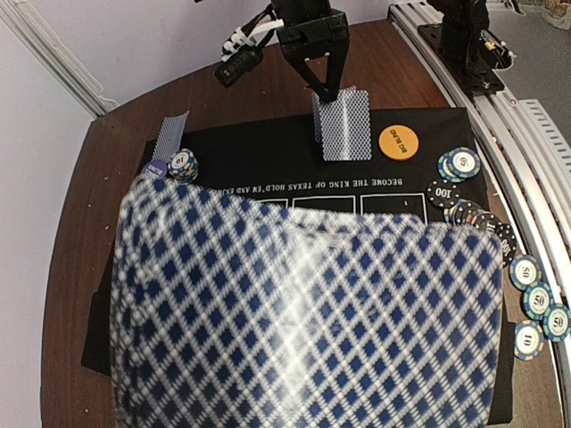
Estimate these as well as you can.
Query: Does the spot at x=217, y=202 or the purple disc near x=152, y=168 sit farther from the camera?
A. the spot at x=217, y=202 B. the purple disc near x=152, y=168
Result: B
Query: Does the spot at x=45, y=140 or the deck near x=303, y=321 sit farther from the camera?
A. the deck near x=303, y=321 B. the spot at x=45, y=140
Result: B
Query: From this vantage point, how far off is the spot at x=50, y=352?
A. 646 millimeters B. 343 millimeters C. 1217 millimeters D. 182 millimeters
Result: B
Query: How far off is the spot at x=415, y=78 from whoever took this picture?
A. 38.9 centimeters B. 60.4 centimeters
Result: A
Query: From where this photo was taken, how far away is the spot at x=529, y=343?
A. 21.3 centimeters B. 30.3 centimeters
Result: A
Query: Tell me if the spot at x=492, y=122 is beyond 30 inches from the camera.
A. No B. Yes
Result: A
